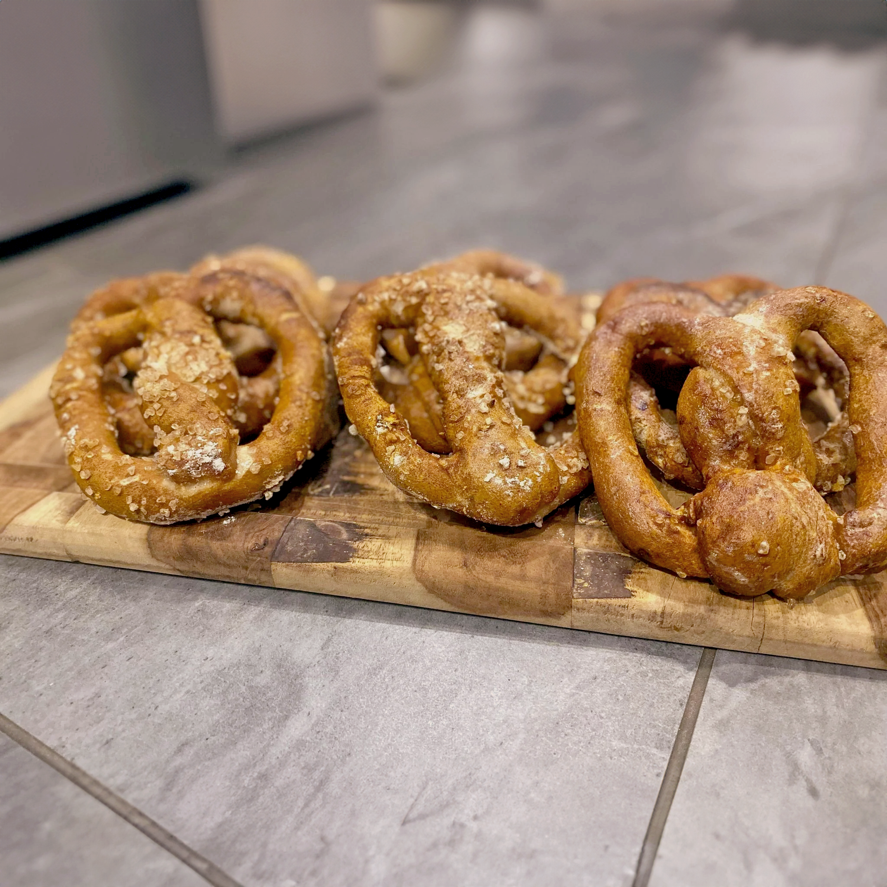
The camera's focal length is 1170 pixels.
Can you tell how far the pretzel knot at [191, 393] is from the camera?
493 mm.
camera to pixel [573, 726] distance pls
437 mm.
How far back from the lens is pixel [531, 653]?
461 mm.
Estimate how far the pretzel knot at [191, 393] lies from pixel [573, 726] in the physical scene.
208 mm.
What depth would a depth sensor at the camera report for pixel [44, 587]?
491 mm.
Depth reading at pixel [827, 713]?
439 mm.
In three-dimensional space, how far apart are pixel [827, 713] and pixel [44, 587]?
318 mm.
